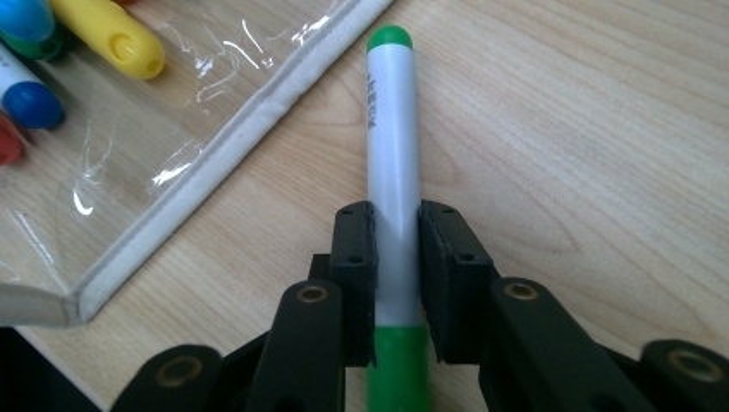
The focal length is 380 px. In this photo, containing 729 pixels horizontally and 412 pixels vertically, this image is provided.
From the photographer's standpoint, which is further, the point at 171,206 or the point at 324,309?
the point at 171,206

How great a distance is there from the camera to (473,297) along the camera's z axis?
0.071 meters

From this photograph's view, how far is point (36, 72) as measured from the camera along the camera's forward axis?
0.444ft

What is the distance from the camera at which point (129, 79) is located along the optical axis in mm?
132

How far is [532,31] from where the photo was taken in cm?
12.4

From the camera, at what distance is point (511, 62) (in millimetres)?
123

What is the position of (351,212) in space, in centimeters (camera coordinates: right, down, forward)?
(-0.3, 0.1, 8.8)

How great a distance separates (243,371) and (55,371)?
0.094 meters

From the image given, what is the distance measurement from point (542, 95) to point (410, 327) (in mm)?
86

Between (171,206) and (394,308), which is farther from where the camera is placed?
(171,206)

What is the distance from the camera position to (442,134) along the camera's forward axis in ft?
0.392

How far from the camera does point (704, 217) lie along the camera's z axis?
108mm

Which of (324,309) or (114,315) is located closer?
(324,309)

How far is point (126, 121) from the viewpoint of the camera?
12.9cm

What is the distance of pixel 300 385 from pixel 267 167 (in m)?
0.085

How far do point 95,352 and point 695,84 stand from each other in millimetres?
204

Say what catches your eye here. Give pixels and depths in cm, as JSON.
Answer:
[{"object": "pouch", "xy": [232, 146], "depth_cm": 11.8}, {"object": "green-capped white marker", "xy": [394, 155], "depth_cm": 8.8}]

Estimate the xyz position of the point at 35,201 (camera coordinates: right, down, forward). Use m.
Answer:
(-0.111, -0.001, 0.126)
